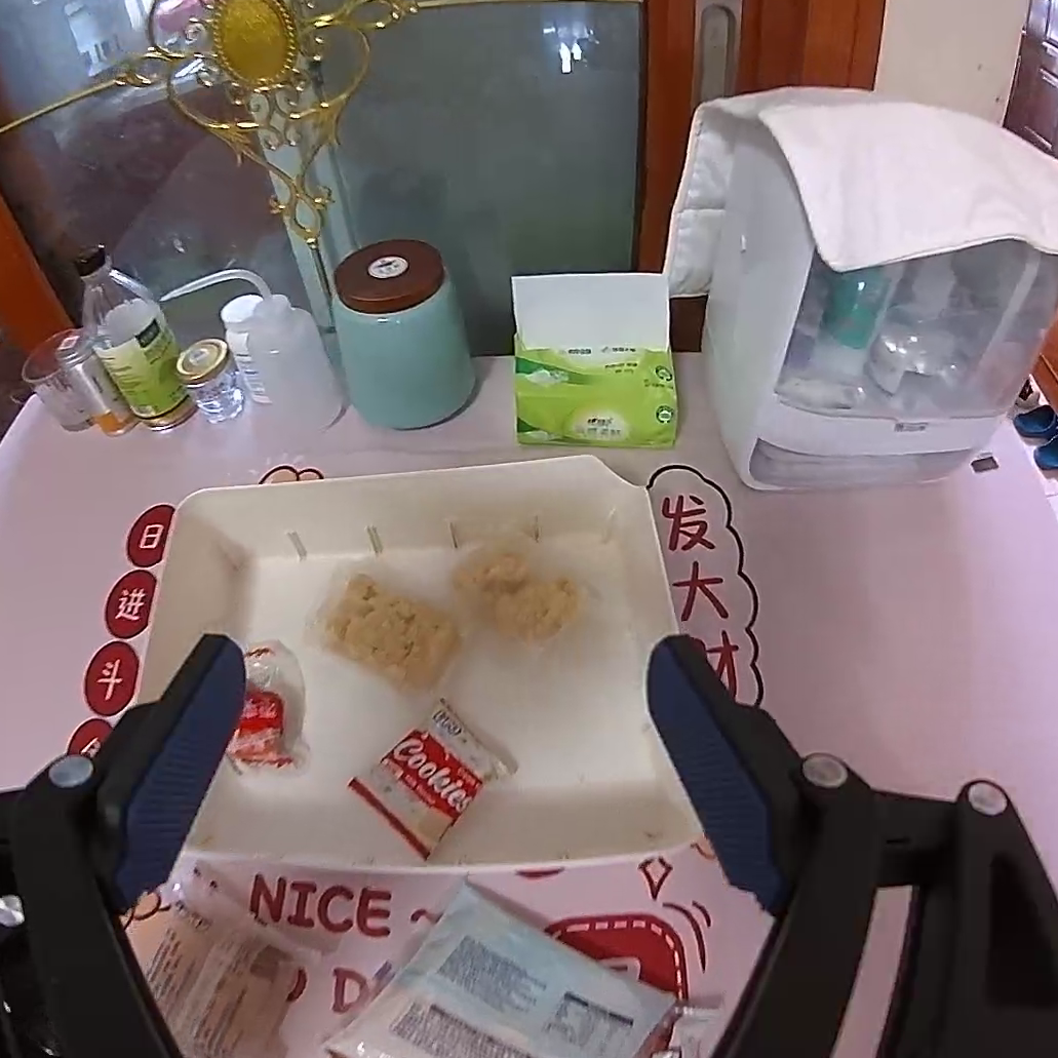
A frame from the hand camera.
In a Ken Burns effect going from the green tissue pack to the teal canister, does the view drift right or left? Format: JSON

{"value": "left"}

Which way do you tap the teal canister, left or right in this view, to close the gap between it and the green tissue pack? Format: JSON

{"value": "right"}

